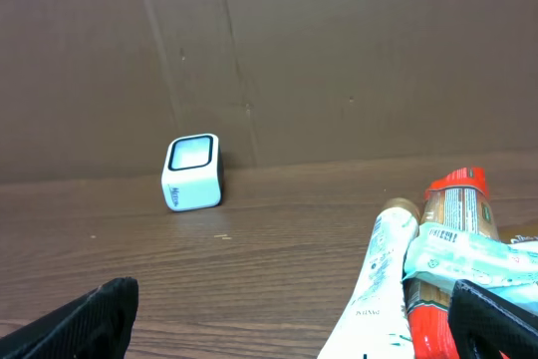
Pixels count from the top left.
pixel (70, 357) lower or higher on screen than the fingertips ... Lower
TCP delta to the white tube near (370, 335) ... Right by 5.9 centimetres, down by 13.7 centimetres and forward by 10.0 centimetres
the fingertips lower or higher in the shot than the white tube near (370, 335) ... Higher
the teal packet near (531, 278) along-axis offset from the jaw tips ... 11.5 centimetres
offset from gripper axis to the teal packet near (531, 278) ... Right by 17.8 centimetres and down by 9.6 centimetres
